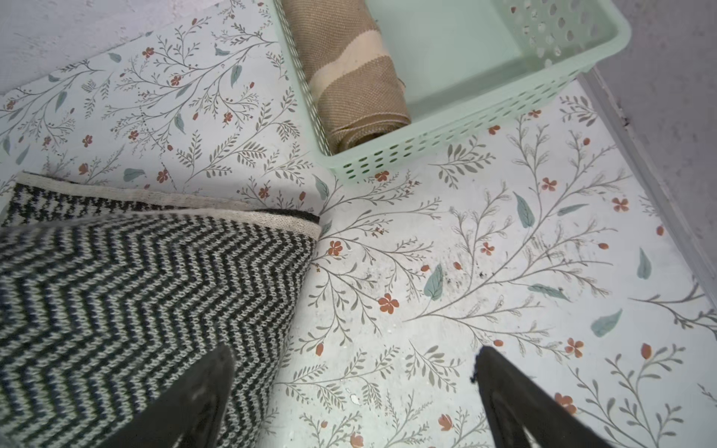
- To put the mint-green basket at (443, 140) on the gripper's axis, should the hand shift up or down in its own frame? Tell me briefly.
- Go up.
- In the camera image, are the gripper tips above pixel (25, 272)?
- No.
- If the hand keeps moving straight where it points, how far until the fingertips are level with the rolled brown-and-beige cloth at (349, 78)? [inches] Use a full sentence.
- In the pointing direction, the distance still to close between the jaws and the rolled brown-and-beige cloth at (349, 78) is 7.7 in.
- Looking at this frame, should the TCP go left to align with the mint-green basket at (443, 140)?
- no
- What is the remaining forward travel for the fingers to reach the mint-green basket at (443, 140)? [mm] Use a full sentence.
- The gripper's remaining advance to be level with the mint-green basket at (443, 140) is 198 mm.
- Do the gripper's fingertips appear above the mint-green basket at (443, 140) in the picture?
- No.
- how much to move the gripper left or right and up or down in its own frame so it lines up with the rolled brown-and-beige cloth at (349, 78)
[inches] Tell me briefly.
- Shift 0.3 in to the left and 3.7 in up.
